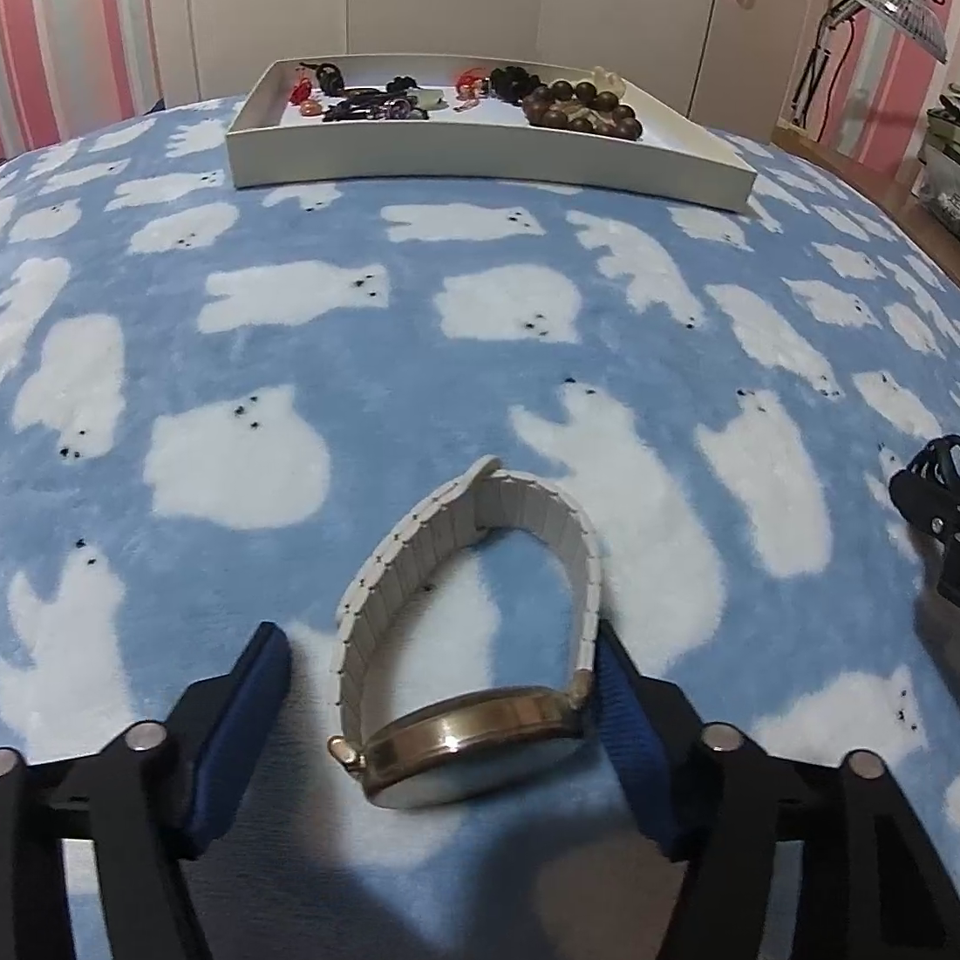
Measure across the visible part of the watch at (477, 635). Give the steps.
Physical size ≈ 5.2 cm
Endpoints: (337, 623), (595, 645)
Size in pixels = √((595 - 337)² + (645 - 623)²) = 259 px
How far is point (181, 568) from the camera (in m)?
0.130
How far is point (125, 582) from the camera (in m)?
0.126
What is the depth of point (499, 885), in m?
0.092
